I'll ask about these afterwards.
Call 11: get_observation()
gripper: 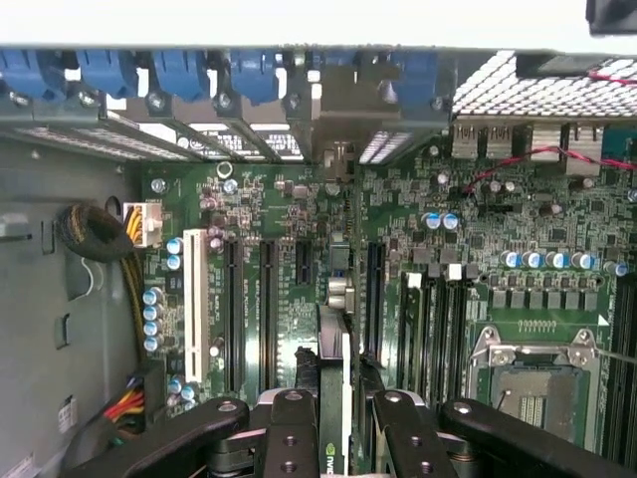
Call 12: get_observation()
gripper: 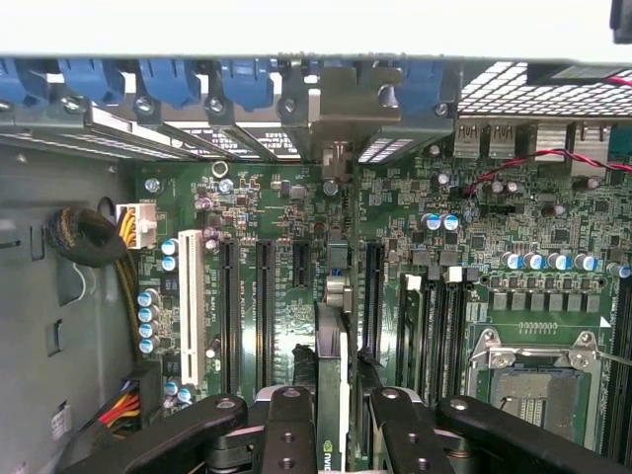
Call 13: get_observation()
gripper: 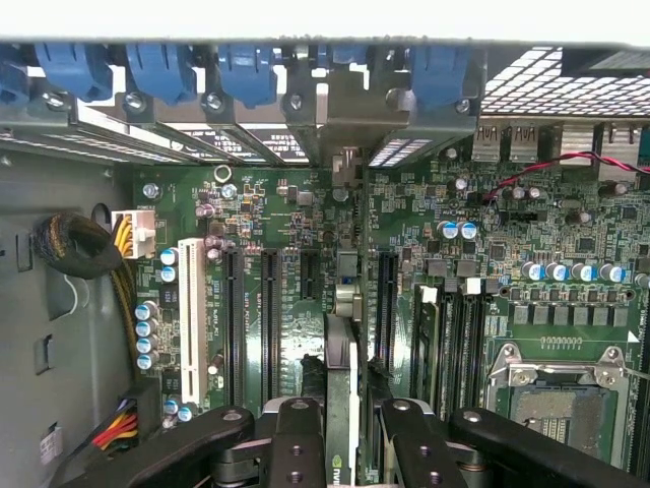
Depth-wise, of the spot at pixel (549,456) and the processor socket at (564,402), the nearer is the spot at pixel (549,456).
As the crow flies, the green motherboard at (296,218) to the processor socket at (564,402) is 0.176 m.
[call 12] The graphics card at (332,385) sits 0.136 m from the camera.
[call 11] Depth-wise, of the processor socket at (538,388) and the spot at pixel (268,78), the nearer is the spot at pixel (268,78).
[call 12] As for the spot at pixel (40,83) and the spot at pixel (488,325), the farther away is the spot at pixel (488,325).
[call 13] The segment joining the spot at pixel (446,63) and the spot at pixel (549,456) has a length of 0.084 m.
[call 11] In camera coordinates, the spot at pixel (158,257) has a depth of 0.228 m.
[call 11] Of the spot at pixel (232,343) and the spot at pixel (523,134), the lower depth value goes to the spot at pixel (523,134).
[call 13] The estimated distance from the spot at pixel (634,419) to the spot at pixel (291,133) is 0.243 m.
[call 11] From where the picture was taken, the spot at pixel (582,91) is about 0.142 m away.
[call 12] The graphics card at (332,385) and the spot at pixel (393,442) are 0.057 m apart.
